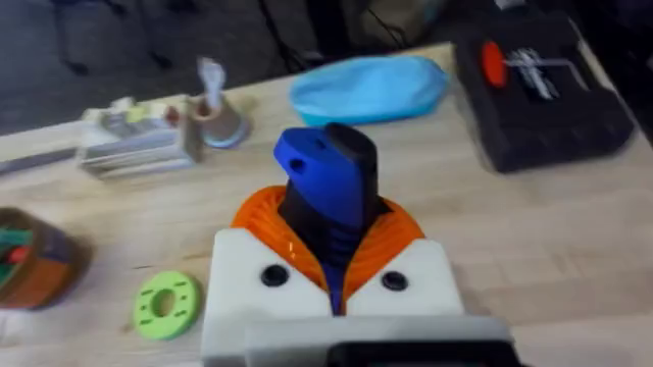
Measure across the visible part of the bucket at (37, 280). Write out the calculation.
Real size ≈ 12.8 cm
Opposite edges: (39, 219), (39, 307)
Size in the image = 307 − 219 = 88 px
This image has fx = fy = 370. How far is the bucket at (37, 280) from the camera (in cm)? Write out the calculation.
Distance from the camera = focal length × real size ÷ size in the image = 370 × 12.8 ÷ 88 = 53.8 cm
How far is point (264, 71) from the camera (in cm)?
200.8
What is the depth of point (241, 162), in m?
0.609
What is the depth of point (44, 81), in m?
2.292
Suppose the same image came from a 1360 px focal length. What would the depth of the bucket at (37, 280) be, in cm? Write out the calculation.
Distance from the camera = focal length × real size ÷ size in the image = 1360 × 12.8 ÷ 88 = 197.8 cm
